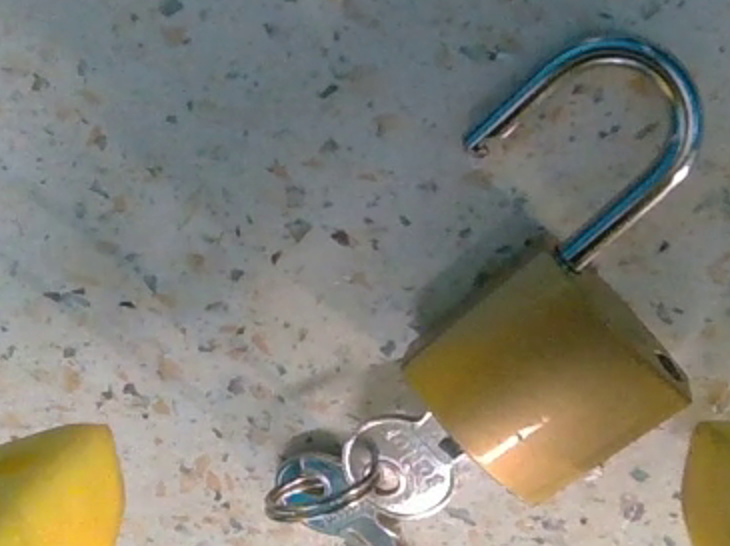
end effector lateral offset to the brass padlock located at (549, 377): Right by 1.6 centimetres.
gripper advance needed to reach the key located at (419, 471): 1.1 centimetres.
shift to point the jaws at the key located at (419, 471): Right by 0.2 centimetres, down by 1.3 centimetres.
